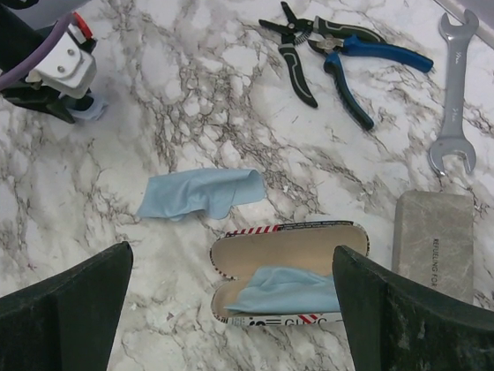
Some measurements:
<question>How far must I translate sideways so my jaws align with the pliers at (325, 28)?
A. 12cm to the left
B. 12cm to the right</question>
<answer>B. 12cm to the right</answer>
<question>Is the silver wrench at (451, 141) less than 70cm from where the fingers end?
A. Yes
B. No</question>
<answer>A. Yes</answer>
<question>What's the z-distance of the pliers at (325, 28) from the camera?
A. 6cm
B. 45cm
C. 23cm
D. 11cm</question>
<answer>B. 45cm</answer>
<question>How far does the hand need to go straight ahead to be even with the light blue cloth at (176, 194)?
A. 28cm
B. 20cm</question>
<answer>B. 20cm</answer>
